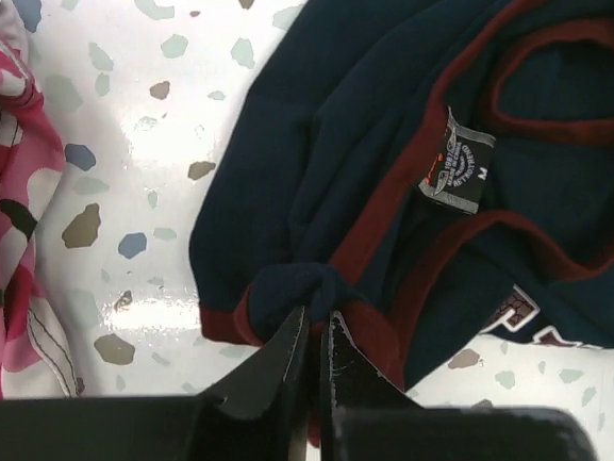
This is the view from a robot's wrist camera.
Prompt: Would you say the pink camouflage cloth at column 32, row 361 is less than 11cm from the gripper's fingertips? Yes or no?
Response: No.

